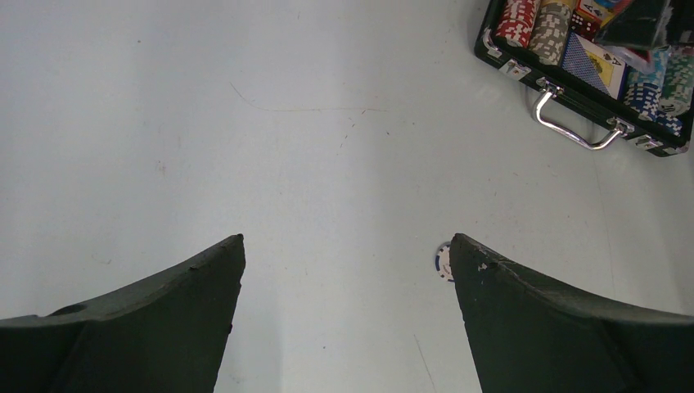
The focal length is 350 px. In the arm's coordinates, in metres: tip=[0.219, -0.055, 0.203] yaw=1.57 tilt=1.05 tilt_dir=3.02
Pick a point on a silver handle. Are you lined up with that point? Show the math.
Silver handle: pixel (550, 92)
Where the gripper would land, going straight down: (304, 251)
Gap right in the picture ≈ 0.278 m
Gap up in the picture ≈ 0.183 m
Picture right, in the arm's axes = (cos(yaw), sin(yaw)) = (cos(1.57), sin(1.57)) = (0.001, 1.000)
Picture up, in the arm's axes = (-sin(yaw), cos(yaw)) = (-1.000, 0.001)
Move = gap right × picture right + gap up × picture up = 0.278 × (0.001, 1.000) + 0.183 × (-1.000, 0.001) = (-0.183, 0.278) m
New position = tip + move = (0.219, -0.055) + (-0.183, 0.278) = (0.036, 0.223) m
Length of the move = √((-0.183)² + 0.278²) = 0.333 m
Lined up (within 0.02 m)? 0.333 ≥ 0.02, so no
